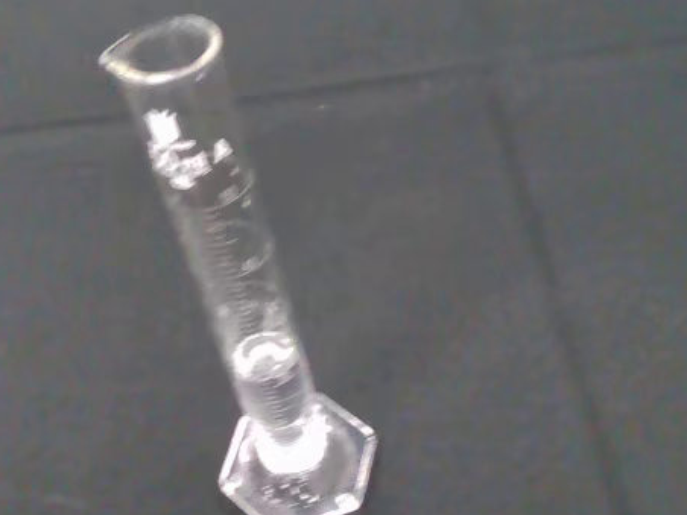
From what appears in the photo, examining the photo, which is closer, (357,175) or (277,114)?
(357,175)

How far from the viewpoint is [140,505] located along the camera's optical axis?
367 mm

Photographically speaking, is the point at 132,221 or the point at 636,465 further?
the point at 132,221

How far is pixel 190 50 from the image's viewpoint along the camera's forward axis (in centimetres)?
23.2

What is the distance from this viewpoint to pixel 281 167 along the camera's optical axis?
50.1cm

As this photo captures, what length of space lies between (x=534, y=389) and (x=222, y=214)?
7.18 inches

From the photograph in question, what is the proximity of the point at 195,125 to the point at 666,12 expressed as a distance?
0.409 m

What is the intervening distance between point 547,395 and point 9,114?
0.372 m

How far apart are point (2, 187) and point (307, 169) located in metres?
0.175

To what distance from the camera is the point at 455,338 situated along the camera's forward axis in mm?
407

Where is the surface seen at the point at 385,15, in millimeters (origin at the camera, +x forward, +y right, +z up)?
(593, 26, 153)

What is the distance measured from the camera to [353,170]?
49.2 centimetres

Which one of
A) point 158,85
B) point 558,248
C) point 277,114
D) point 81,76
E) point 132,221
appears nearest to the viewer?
point 158,85

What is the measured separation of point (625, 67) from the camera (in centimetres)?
52.4

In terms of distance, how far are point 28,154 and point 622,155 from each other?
12.98 inches

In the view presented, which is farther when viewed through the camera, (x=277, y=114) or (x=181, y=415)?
(x=277, y=114)

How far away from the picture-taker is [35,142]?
21.47 inches

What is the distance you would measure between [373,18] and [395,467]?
32.5 cm

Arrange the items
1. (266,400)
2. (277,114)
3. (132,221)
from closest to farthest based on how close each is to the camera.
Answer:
(266,400) < (132,221) < (277,114)

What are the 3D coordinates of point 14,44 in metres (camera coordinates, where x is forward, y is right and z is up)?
(0.623, -0.222, 0.144)

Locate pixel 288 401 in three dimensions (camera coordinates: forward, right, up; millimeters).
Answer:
(325, -19, -51)

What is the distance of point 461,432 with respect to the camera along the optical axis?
0.373 m

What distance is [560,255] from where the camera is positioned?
1.420ft
